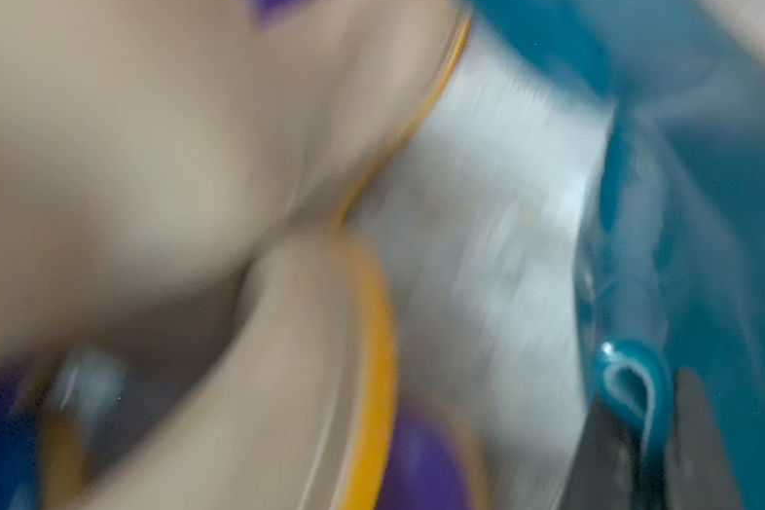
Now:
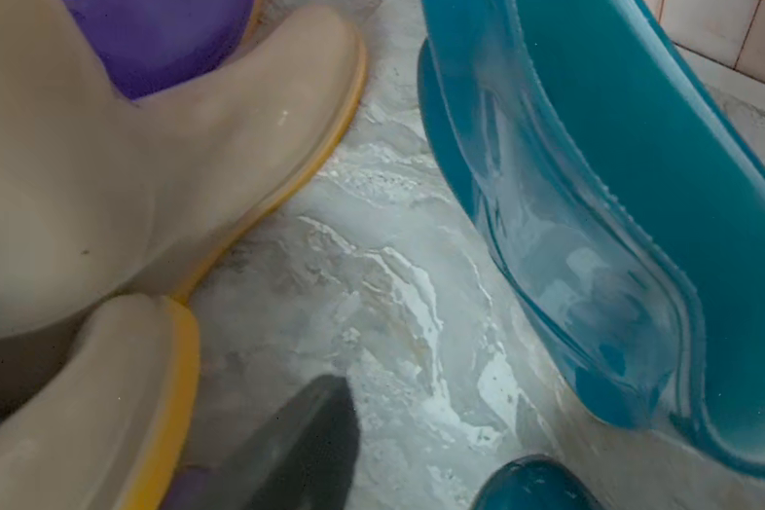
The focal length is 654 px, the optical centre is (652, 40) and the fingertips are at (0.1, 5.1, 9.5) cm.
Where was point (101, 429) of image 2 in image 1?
[314, 376]
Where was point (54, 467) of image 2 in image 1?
[283, 416]
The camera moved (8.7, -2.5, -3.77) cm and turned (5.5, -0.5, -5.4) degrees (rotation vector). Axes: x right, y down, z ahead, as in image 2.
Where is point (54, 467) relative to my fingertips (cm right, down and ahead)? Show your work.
Same point in image 1: (283, 416)
Lens distortion: small
Without the rotation = (283, 416) rotated by (-5.5, 0.5, 5.4) degrees = (230, 463)
Parallax in x = 230 − 54 = 176 px
Pixels from centre = 230 − 652 = -422 px
Depth = (focal length × move right − pixels from centre × move ahead) ÷ parallax = (654 × 8.7 − (-422) × (-3.77)) ÷ 176 = (5689.8 − 1590.94) ÷ 176 = 4098.86 ÷ 176 = 23.3 cm
Right of the camera ≈ -21.3 cm
Down from the camera ≈ 14.3 cm
From the fingertips = (right, down, depth) − fingertips = (-21.3, 14.3, 23.3) − (0.1, 5.1, 9.5) = (-21.4, 9.2, 13.8) cm
Between the fingers? no
